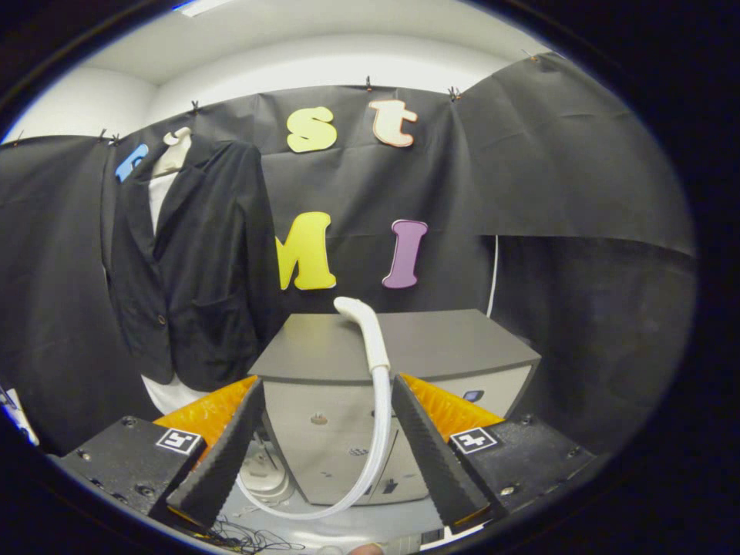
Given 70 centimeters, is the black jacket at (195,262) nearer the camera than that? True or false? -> true
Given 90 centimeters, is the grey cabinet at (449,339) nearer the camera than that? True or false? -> true
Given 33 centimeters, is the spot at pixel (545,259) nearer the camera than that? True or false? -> false
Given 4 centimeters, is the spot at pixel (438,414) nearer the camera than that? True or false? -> false
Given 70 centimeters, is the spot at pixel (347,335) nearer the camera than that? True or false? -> true
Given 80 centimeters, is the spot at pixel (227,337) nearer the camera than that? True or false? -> true
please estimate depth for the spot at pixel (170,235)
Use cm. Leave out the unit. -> 38.1
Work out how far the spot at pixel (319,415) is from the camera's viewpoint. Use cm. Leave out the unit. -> 38.3
